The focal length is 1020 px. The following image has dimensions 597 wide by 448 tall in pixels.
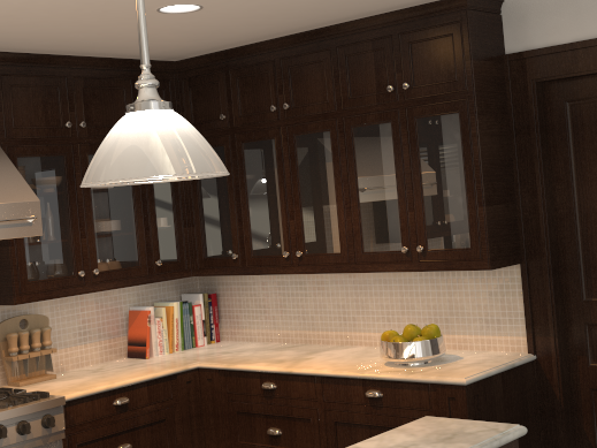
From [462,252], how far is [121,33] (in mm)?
1911

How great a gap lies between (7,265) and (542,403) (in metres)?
2.68

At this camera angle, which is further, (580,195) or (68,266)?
(68,266)

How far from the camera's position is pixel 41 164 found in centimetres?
519

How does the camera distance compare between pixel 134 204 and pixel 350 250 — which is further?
pixel 134 204

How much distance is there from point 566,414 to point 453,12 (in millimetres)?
1944

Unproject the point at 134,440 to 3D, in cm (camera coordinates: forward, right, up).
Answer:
(517, -83, -109)

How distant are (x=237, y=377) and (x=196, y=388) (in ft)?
0.97

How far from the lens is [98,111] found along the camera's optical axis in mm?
5471

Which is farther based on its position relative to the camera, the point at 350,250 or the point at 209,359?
the point at 209,359

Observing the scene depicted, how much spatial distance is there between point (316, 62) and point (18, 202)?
1637 millimetres

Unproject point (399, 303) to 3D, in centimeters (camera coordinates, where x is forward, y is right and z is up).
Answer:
(533, 53, -42)

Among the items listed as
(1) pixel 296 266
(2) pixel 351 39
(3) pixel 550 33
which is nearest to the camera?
(3) pixel 550 33

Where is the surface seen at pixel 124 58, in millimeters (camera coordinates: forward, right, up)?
(5579, -956, 913)

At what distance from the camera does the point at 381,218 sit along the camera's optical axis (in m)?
5.00

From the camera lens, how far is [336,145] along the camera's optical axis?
16.9 ft

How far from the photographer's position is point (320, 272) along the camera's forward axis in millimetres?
5286

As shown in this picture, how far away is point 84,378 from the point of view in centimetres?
530

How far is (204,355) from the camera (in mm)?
5722

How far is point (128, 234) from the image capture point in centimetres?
558

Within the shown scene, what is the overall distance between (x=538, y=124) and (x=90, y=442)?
2.63 m

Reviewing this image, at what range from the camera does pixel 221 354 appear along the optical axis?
571cm

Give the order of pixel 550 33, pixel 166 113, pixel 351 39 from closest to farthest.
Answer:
pixel 166 113
pixel 550 33
pixel 351 39
